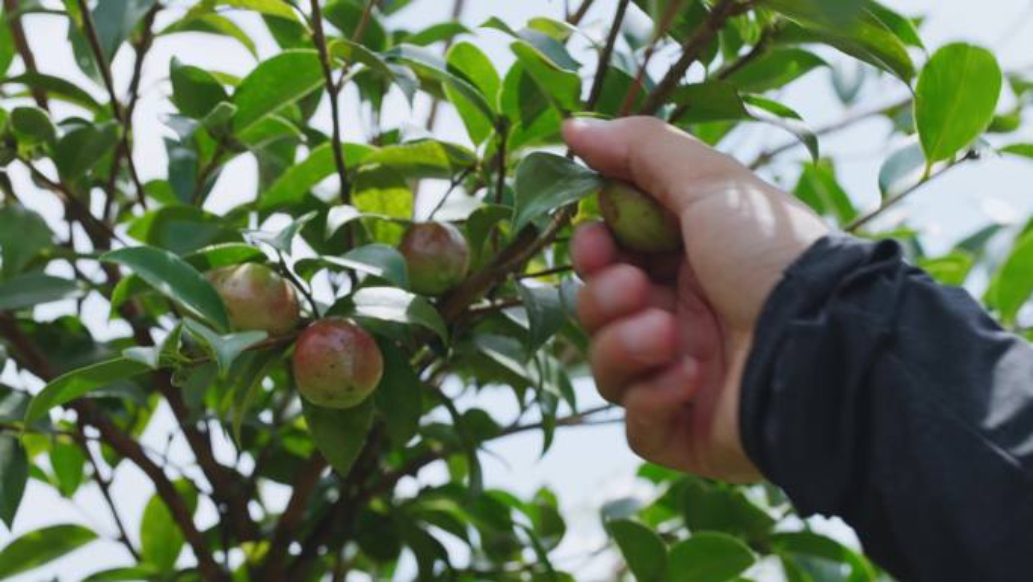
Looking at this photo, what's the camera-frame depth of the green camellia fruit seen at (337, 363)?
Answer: That's 0.875 meters.
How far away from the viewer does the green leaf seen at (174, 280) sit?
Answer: About 0.873 meters from the camera.
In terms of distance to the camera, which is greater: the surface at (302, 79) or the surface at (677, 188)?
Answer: My answer is the surface at (302, 79).
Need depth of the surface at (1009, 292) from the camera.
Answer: It's about 1.134 meters away.
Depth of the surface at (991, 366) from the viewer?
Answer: 0.773 meters, roughly.
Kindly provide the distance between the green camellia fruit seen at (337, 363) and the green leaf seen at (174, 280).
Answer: They're about 0.066 meters apart.
